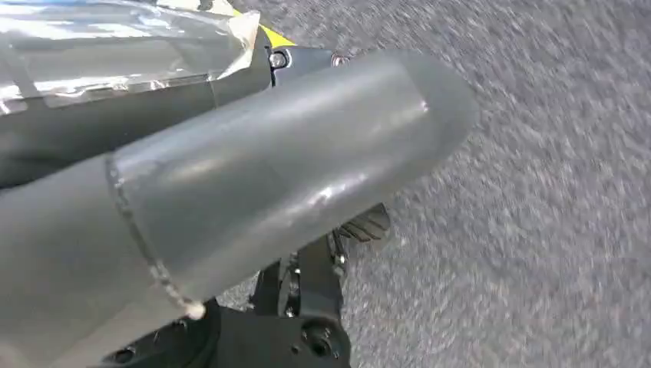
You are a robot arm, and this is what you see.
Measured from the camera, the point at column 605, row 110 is 352 mm away.
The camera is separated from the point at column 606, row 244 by 390 mm.
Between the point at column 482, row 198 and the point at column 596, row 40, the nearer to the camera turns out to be the point at column 596, row 40.
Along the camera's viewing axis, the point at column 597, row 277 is 405 mm out.
